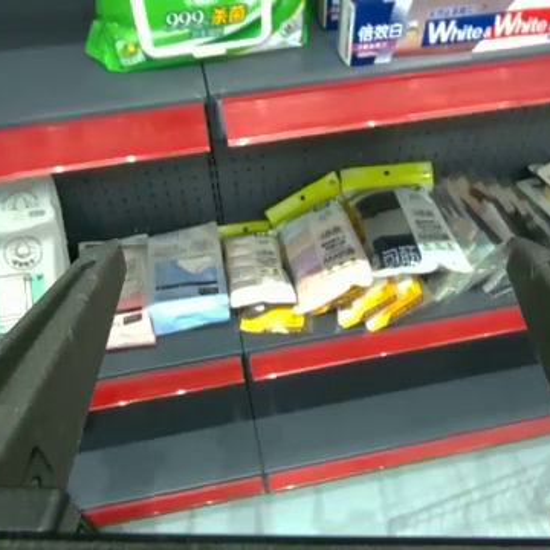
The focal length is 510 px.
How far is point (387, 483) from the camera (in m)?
1.08
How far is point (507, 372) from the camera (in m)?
1.16
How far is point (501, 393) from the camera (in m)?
1.12
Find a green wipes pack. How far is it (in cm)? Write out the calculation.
Position in the image: (194, 28)
Opposite edges: (87, 36), (307, 36)
Span in pixels = 307 − 87 = 220 px
True span ≈ 20.6 cm
Depth = focal length × true span / span in pixels = 510 × 20.6 / 220 = 47.8 cm
